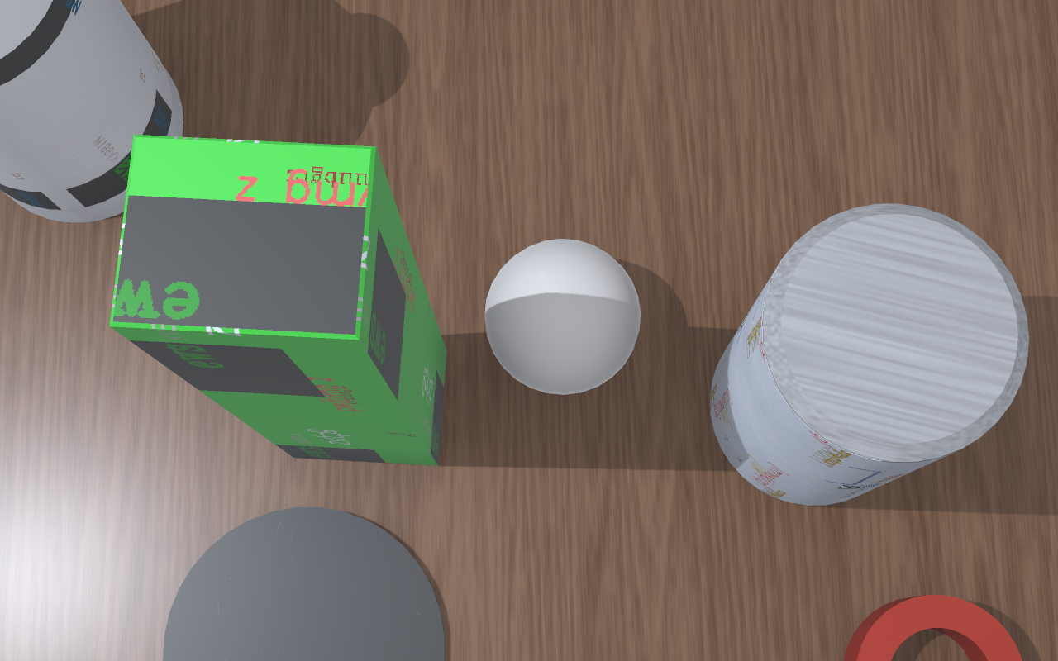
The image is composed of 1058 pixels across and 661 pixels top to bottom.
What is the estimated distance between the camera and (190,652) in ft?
1.446

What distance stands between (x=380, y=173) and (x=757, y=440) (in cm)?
16.3

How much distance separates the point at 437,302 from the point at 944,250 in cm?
18.3

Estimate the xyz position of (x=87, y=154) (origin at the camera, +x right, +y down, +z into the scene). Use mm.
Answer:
(-136, -54, 427)

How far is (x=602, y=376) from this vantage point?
0.431 meters

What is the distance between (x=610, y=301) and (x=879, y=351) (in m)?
0.104

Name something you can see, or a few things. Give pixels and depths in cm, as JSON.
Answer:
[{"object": "box", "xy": [283, 293], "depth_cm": 26.4}, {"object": "can", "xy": [869, 355], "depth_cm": 33.9}]

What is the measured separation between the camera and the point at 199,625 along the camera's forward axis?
443 millimetres

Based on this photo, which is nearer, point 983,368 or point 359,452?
point 983,368

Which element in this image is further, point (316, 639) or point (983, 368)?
point (316, 639)

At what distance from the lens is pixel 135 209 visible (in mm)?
268

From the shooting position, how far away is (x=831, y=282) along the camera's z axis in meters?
0.343

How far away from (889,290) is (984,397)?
3.4cm

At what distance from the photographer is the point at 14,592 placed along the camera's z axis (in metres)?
0.450

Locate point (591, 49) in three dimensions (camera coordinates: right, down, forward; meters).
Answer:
(0.022, -0.099, 0.488)

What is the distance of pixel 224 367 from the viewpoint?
0.300m

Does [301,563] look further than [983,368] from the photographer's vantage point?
Yes

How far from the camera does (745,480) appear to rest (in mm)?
455
